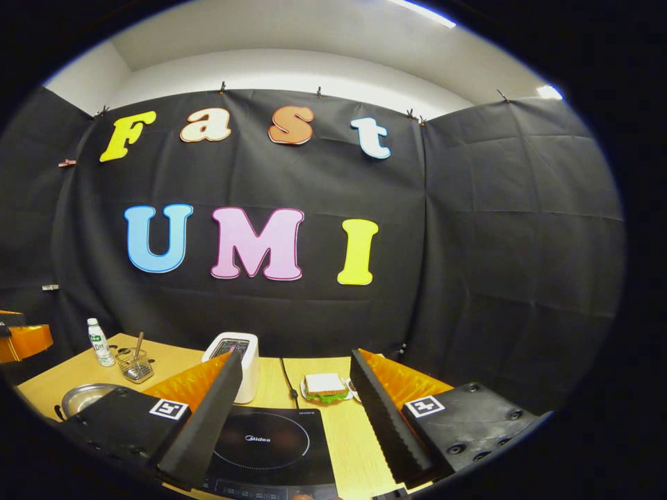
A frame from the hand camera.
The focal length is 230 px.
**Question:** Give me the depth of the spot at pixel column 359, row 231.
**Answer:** Approx. 946 mm

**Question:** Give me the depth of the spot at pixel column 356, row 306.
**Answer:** Approx. 957 mm

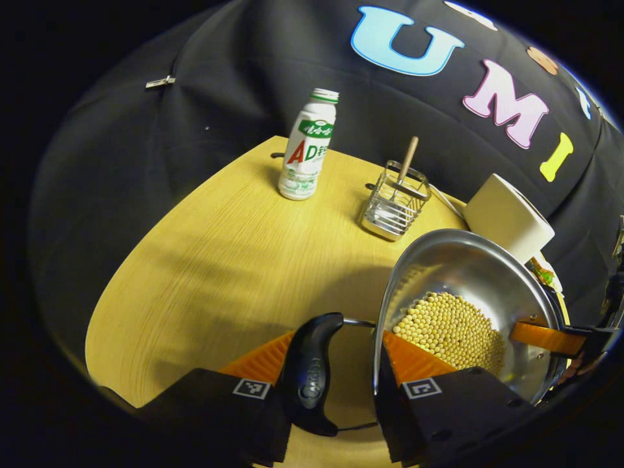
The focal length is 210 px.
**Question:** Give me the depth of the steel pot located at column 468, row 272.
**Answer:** Approx. 190 mm

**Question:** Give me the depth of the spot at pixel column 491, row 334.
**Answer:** Approx. 153 mm

